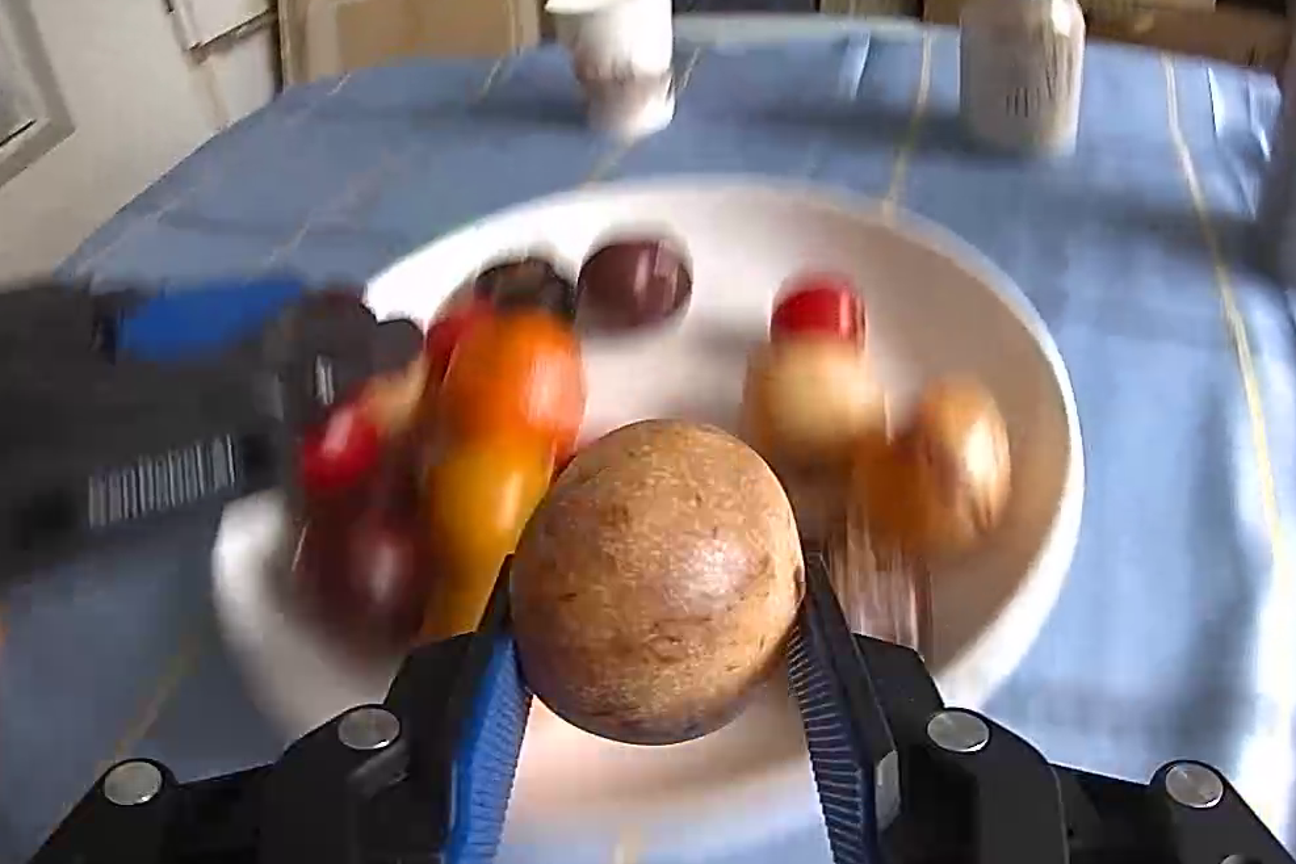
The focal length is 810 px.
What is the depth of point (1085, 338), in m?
0.275
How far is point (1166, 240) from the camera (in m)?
0.315
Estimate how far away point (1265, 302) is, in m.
0.273
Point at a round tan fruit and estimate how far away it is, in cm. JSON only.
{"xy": [657, 579], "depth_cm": 10.1}
